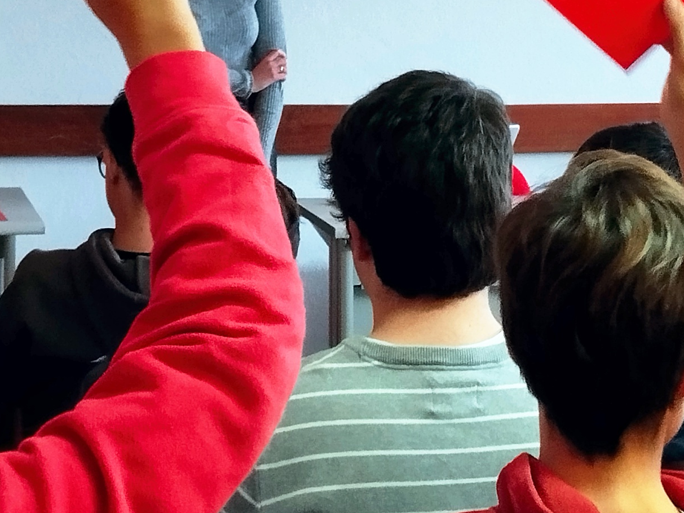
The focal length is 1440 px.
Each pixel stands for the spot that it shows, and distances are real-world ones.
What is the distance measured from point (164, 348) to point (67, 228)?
12.8 feet

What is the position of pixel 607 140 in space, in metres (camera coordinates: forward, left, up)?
(2.19, -0.41, 0.18)

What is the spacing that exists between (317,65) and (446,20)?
447mm

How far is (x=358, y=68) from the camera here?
182 inches

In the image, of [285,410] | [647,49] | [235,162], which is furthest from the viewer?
[285,410]

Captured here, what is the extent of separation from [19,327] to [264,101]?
85.7 inches

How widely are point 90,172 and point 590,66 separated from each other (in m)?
1.66

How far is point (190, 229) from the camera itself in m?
0.81

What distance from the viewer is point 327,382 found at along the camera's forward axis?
1309 millimetres

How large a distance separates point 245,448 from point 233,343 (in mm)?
60

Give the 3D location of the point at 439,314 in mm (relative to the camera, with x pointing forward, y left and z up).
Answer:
(1345, -92, -54)

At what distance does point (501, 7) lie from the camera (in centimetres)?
465

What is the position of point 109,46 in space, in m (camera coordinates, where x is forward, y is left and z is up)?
(4.54, 0.72, 0.66)

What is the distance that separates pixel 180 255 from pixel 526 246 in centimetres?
24

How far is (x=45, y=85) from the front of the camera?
4.49 meters

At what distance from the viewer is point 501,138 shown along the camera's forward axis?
4.64 ft

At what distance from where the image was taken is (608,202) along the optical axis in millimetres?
927

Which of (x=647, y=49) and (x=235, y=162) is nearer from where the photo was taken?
(x=235, y=162)

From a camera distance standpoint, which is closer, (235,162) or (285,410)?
(235,162)

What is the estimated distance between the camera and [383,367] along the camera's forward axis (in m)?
1.31

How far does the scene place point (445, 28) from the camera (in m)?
4.64

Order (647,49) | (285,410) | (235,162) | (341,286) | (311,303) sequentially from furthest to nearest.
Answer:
(311,303) > (341,286) > (285,410) > (647,49) > (235,162)

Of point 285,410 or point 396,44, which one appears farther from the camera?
point 396,44
